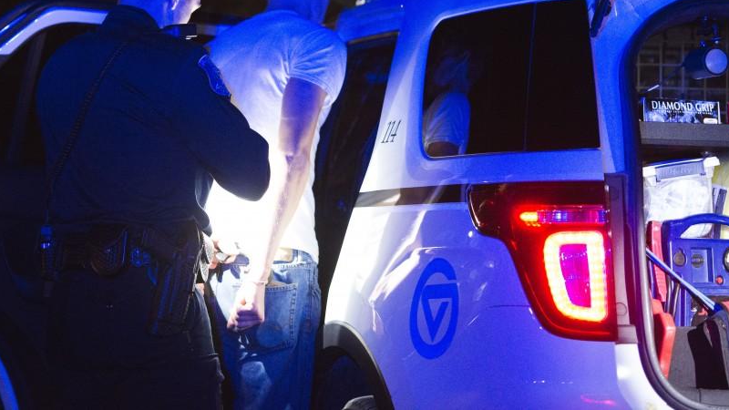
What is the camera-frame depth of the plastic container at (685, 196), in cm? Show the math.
Opposite edges: (686, 159), (686, 237)
Actual size across the view ≈ 26.8 cm
Size in pixels = 237 - 159 = 78 px
Focal length ≈ 2470 px
Distance from the camera = focal length · actual size / size in pixels = 2470 · 26.8 / 78 = 848.7 cm
